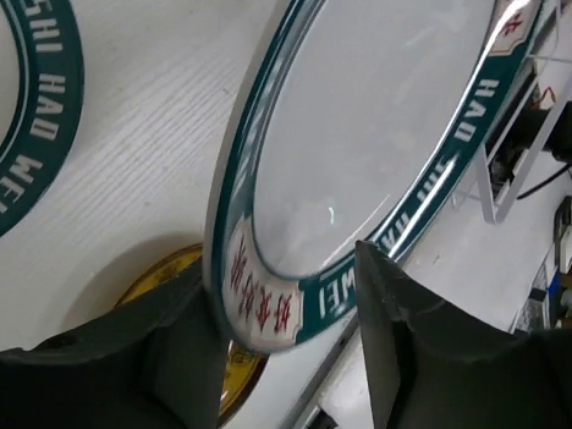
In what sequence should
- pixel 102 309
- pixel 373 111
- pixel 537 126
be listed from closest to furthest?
pixel 373 111, pixel 102 309, pixel 537 126

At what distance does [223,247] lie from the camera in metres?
0.10

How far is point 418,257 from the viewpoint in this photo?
56.8 cm

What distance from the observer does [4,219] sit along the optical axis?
8.75 inches

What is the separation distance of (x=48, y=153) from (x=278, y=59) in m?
0.18

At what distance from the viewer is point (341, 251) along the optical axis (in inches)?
7.00

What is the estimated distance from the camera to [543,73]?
76.7cm

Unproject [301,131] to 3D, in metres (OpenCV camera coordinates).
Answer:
(0.004, -0.022, 0.129)

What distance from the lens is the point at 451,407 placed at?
2.11 inches

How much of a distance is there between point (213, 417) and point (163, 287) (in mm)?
37

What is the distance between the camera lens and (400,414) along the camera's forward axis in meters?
0.08

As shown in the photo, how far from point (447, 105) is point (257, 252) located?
4.56 inches

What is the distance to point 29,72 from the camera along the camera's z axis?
0.729 feet

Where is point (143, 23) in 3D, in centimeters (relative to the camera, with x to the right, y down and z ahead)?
(-7.8, -10.5, 26.4)

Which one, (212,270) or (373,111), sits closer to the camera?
(212,270)

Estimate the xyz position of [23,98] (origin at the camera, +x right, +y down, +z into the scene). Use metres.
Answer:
(-0.121, -0.054, 0.224)

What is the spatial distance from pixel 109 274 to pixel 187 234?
0.183 feet

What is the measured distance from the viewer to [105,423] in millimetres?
61

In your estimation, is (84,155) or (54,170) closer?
(54,170)

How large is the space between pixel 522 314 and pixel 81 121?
97.8cm

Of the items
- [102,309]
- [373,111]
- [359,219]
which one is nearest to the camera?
[373,111]

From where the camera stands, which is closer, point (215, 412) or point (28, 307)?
point (215, 412)

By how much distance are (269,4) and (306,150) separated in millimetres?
227
